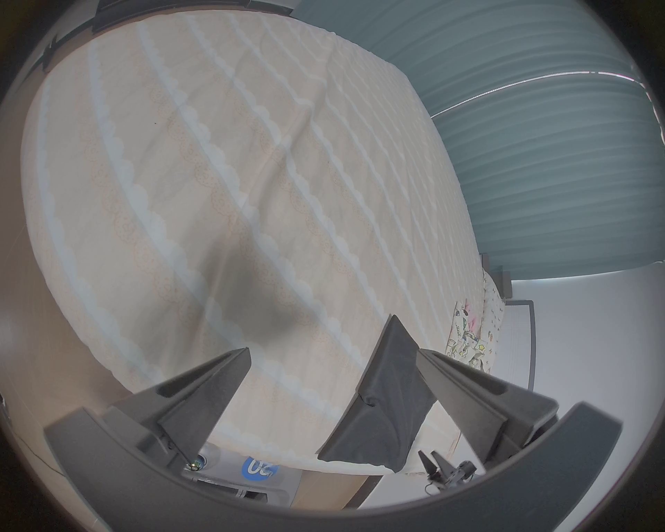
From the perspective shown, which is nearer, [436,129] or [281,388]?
[281,388]

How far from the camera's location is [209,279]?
12.4 centimetres

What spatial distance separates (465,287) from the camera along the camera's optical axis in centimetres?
67.5

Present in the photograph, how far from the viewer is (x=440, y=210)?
0.511m

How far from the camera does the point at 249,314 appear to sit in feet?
0.466

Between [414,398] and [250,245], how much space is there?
1.254 feet

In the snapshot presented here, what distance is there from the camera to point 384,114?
0.348m

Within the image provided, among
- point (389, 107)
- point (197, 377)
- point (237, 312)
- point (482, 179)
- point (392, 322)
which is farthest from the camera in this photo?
point (482, 179)

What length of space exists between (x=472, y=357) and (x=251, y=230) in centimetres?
72.7

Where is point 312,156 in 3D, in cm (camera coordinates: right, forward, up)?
(-2.2, 19.7, 13.2)

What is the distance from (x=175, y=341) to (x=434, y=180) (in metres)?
0.706

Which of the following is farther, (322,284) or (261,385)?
(322,284)

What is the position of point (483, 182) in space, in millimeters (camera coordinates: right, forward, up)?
(1186, 1060, 653)

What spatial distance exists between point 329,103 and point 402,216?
23.8cm

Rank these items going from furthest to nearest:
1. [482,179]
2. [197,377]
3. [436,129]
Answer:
[482,179]
[436,129]
[197,377]

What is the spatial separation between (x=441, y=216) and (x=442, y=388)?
57.5cm

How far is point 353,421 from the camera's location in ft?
0.590

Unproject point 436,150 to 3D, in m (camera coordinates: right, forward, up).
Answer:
(0.479, 0.654, 0.525)

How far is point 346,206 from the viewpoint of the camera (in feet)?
0.743

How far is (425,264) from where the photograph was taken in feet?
1.243

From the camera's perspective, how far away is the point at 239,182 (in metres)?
0.142

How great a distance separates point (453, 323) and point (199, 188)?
68.6 cm

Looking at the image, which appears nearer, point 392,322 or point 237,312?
point 237,312
